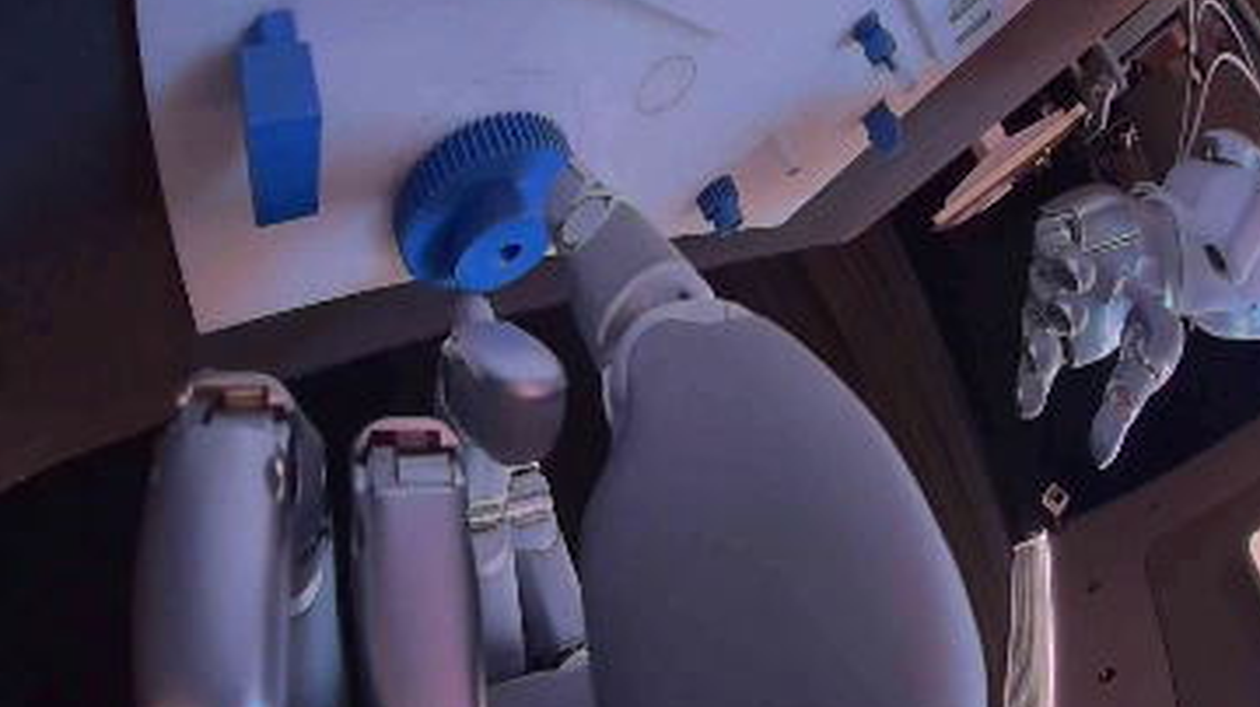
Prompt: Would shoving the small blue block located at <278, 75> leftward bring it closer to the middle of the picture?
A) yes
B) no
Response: B) no

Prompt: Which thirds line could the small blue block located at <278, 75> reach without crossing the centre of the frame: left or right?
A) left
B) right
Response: A) left

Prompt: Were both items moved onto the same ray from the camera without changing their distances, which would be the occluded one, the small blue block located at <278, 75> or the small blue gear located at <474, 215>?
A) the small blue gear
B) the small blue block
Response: A) the small blue gear

